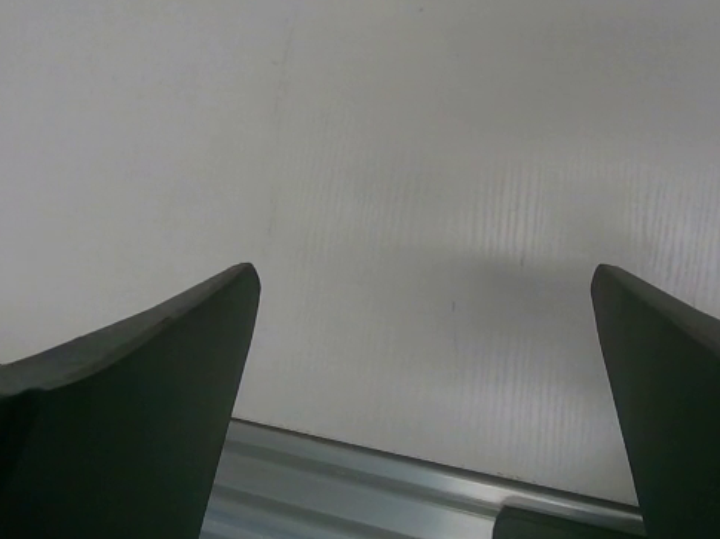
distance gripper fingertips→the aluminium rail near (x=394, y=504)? 24cm
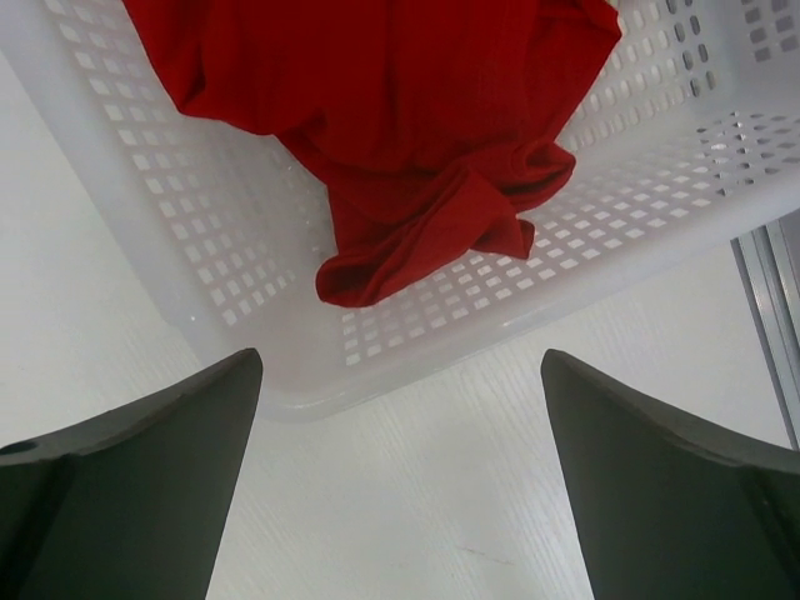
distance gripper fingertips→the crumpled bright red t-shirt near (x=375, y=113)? 14cm
